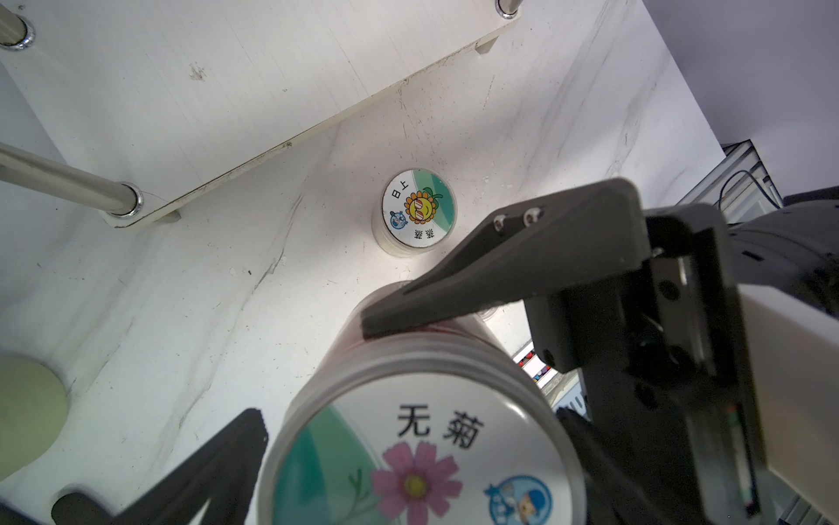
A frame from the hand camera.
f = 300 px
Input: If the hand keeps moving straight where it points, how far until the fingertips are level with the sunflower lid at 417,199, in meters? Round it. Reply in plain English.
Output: About 0.23m.
